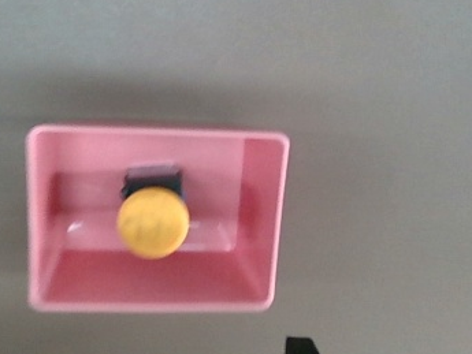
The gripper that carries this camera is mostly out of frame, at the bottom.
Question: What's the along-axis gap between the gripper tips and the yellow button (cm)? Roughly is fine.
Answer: 13cm

